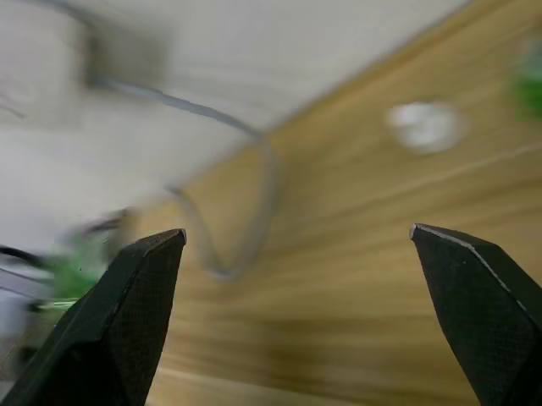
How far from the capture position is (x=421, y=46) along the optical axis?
0.233 metres

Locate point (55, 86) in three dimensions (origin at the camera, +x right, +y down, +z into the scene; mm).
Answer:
(-125, -70, 189)

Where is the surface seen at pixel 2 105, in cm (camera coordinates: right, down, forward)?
(-15.9, -6.0, 19.3)

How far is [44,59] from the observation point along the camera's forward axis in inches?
6.87

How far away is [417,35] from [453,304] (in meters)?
0.225

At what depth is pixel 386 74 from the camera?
25.0 cm

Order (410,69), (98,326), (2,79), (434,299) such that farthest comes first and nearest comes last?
1. (410,69)
2. (2,79)
3. (434,299)
4. (98,326)

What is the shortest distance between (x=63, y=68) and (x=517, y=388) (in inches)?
9.08

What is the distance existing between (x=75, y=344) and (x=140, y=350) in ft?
0.055

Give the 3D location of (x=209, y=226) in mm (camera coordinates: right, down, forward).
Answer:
(-73, 25, 397)

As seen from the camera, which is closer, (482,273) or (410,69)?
(482,273)

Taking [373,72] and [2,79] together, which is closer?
[2,79]

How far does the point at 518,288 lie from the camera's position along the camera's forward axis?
0.064 meters

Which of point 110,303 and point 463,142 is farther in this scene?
point 463,142

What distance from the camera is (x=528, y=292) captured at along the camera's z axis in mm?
64

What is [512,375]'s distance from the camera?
62 millimetres

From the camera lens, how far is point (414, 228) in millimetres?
105

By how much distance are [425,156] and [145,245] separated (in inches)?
7.53

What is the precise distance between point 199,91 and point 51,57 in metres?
0.107

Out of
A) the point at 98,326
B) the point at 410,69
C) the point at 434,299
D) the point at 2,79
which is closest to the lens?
the point at 98,326

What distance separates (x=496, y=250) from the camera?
7.6 cm

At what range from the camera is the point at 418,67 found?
0.231 meters

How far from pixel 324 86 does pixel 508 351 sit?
25.4cm
